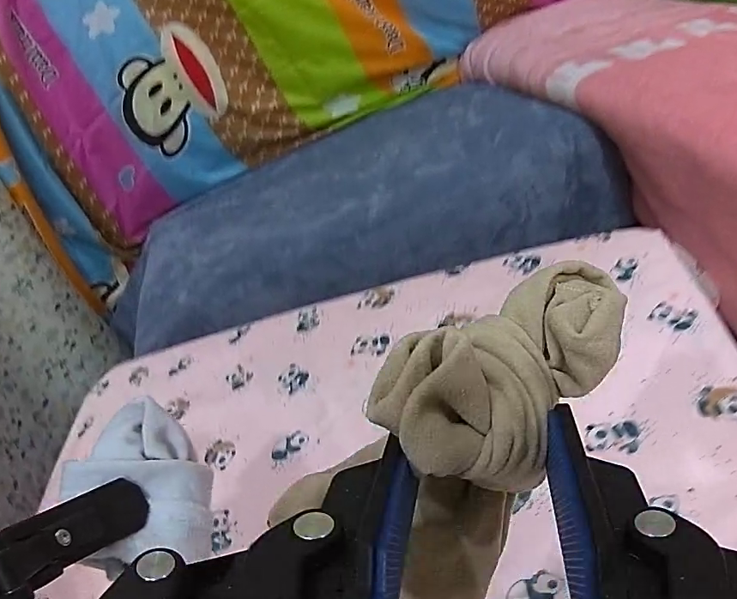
Work out how far the tan sock located at column 499, row 387 is from the camera's viewpoint. [centimeters] Digits only.
Answer: 11.0
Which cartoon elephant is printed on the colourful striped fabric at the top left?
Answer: It's a cartoon monkey, not an elephant
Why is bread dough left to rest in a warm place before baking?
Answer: It is left to rest so the yeast can make gas and the dough can rise.
The spot at column 317, row 186 — depth, in centimeters? Digits only.
Answer: 81.1
How far is the tan sock located at column 499, row 387 from the spot at column 164, row 3, in centimeters? Digits only.
Answer: 88.9
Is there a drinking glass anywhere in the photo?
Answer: No, there is no drinking glass in view.
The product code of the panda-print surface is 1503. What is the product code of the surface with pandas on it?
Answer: The product code of the panda-print surface is 1503.
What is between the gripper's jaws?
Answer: A knotted tan cloth item
